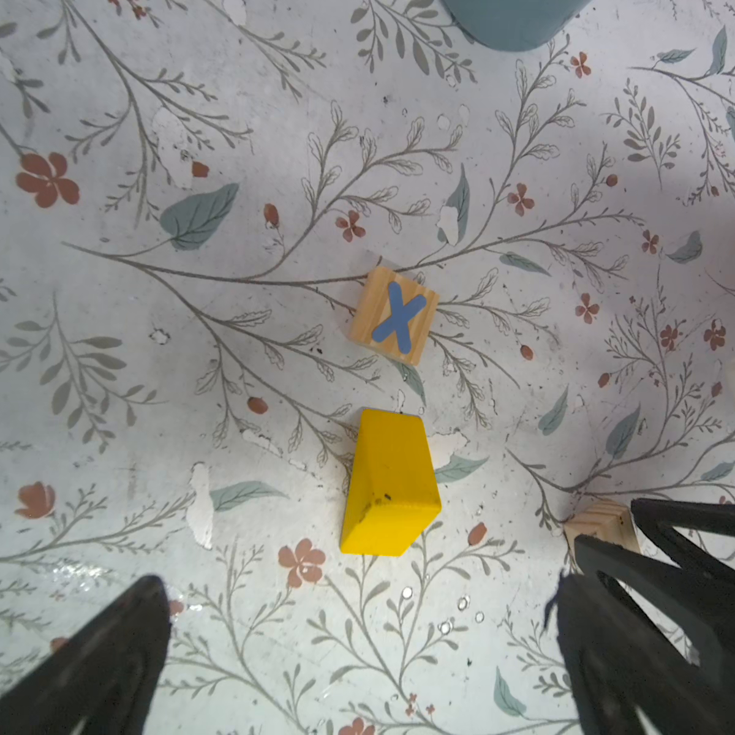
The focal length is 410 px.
Query: A gripper sweeps horizontally across the image from the right edge to the left edge. Which does it pass first, the yellow block located at (391, 506) or the teal cup?
Result: The teal cup.
Query: If the teal cup and the yellow block located at (391, 506) swapped places, which one would move leftward in the picture, the yellow block located at (391, 506) or the teal cup?
Result: The teal cup.
